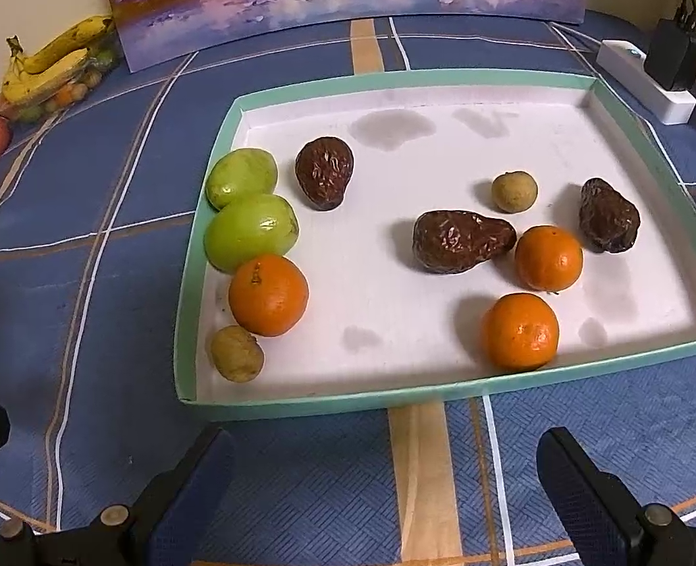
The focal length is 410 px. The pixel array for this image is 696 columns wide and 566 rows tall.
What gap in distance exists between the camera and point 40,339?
22.5 centimetres

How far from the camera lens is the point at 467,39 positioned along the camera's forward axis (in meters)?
0.354

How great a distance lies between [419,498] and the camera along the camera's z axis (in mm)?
152

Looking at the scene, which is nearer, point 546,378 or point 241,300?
point 546,378

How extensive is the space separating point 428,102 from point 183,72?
0.288 m

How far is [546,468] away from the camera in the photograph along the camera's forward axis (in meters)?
0.092

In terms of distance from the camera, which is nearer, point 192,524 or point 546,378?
point 192,524

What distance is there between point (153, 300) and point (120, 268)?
46 millimetres

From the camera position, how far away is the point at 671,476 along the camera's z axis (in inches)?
5.22

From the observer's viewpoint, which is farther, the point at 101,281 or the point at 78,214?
the point at 78,214

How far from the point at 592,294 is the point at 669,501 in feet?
0.389

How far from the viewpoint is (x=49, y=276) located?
0.255 m

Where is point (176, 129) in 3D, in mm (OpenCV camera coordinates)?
(-154, -139, 320)

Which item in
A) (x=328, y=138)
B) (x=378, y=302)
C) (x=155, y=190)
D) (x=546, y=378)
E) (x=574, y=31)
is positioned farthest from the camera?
(x=574, y=31)

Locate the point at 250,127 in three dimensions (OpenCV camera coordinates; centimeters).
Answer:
(-7.8, -12.3, 29.6)

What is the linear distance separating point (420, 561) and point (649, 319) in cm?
17.3

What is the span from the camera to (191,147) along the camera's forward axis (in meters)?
0.301

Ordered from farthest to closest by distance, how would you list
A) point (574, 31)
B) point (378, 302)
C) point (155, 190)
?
point (574, 31)
point (155, 190)
point (378, 302)

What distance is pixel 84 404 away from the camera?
0.195m

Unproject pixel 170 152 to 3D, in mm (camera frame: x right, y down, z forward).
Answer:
(-149, -110, 303)

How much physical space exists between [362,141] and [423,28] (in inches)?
8.69

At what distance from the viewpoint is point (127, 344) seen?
0.699 feet
